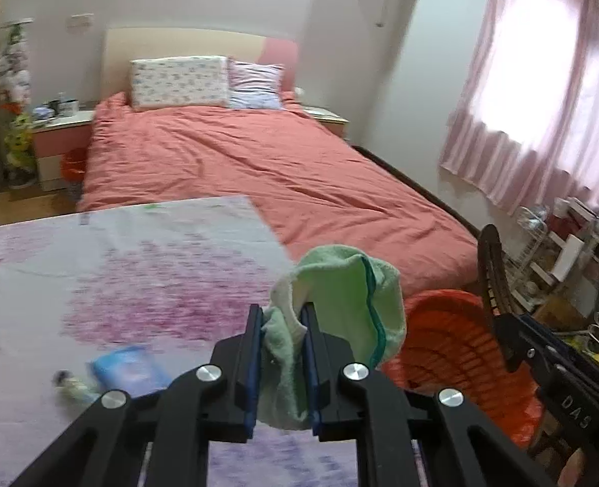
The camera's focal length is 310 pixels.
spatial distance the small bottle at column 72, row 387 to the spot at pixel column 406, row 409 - 25.4 cm.
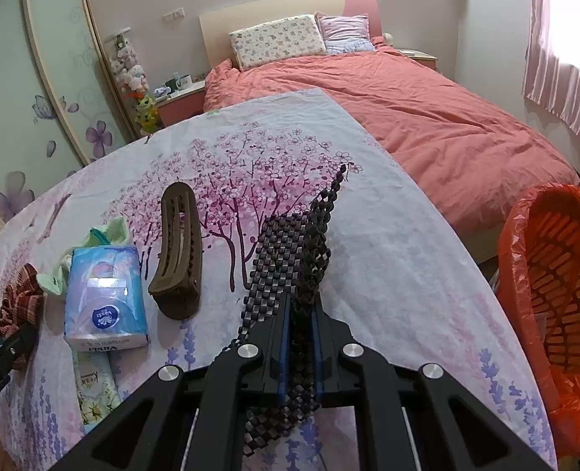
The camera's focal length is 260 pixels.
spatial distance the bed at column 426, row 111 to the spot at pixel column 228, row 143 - 87.9 cm.
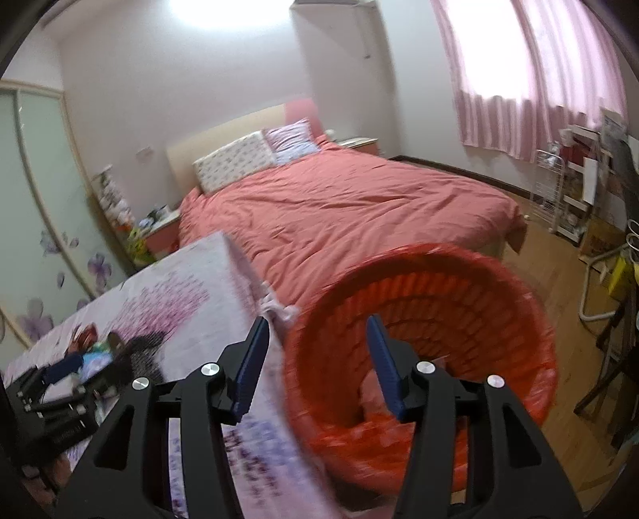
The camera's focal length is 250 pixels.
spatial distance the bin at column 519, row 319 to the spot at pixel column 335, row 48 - 291.4 cm.
